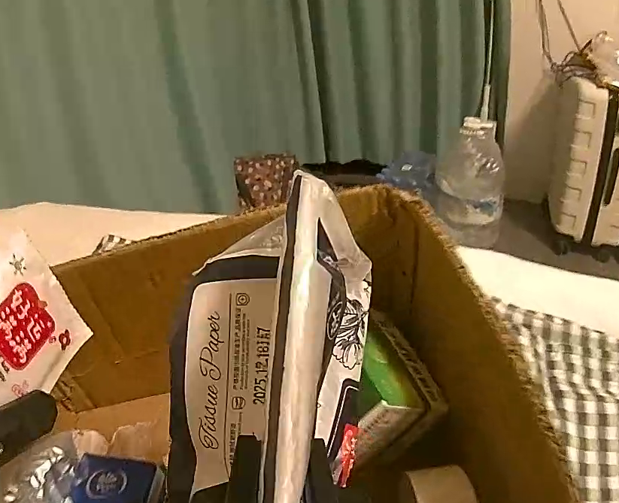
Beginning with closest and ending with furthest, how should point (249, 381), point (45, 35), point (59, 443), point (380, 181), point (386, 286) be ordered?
point (249, 381) < point (59, 443) < point (386, 286) < point (45, 35) < point (380, 181)

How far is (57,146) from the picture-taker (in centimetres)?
93.9

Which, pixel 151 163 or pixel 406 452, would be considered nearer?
pixel 406 452

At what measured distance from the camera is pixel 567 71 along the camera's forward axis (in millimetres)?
1498

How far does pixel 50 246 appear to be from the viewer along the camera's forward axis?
592 mm

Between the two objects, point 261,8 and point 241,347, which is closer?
point 241,347

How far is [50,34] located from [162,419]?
94.9 centimetres

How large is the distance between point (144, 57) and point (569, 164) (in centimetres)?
137.1

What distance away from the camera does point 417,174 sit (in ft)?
5.279

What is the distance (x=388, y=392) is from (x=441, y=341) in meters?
0.056

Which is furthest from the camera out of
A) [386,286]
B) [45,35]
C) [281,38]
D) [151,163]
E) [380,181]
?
[281,38]

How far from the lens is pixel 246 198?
68.89 inches

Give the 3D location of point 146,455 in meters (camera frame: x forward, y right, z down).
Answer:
(0.286, -0.114, 0.139)

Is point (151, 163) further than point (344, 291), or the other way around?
point (151, 163)

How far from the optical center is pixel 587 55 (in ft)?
4.489

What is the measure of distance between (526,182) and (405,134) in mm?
590

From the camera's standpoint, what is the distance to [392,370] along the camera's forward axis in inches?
9.73

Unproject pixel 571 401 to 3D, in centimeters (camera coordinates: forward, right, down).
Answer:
(30.1, 20.4, 10.6)

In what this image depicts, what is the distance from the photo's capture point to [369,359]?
23.8cm

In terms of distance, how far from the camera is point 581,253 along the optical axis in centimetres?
155.2

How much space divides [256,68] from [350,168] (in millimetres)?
703

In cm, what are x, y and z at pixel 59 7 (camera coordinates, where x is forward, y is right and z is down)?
(85.0, -54.7, -58.9)

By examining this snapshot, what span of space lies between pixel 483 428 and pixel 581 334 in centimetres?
21.8
